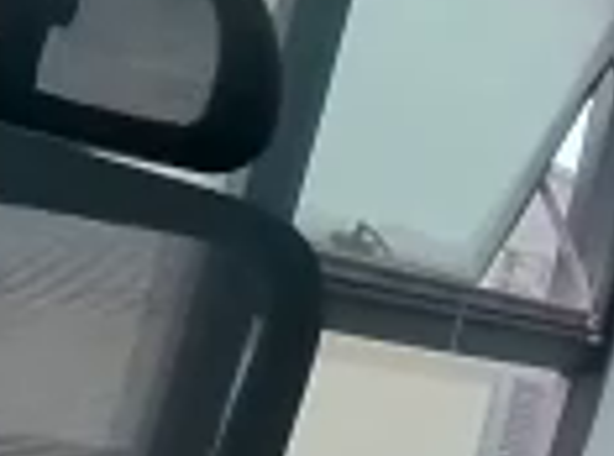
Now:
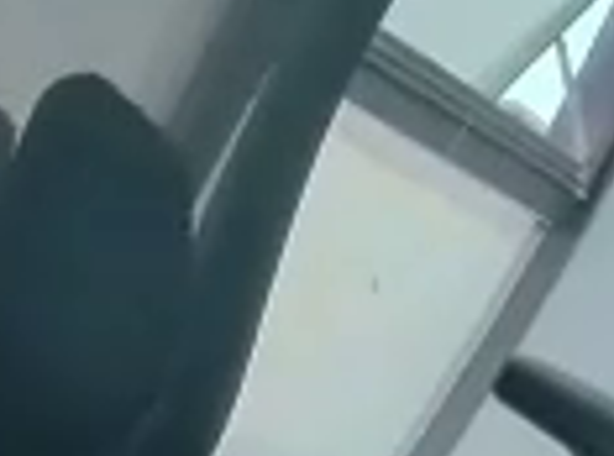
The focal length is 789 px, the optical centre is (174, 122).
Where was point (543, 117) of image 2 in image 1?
[540, 275]
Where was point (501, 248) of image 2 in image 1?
[528, 414]
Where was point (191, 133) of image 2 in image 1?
out of view
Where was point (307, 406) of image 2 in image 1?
out of view
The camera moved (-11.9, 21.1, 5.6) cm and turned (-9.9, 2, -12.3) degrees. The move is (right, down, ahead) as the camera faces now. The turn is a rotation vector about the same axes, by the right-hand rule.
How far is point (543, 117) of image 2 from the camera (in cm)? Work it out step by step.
Same point in image 1: (540, 275)
Lens distortion: too large to triangulate
Depth by eye ≈ 168.8 cm
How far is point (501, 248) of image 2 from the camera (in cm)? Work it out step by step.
Same point in image 1: (528, 414)
Lens distortion: too large to triangulate
Depth by eye ≈ 160.3 cm
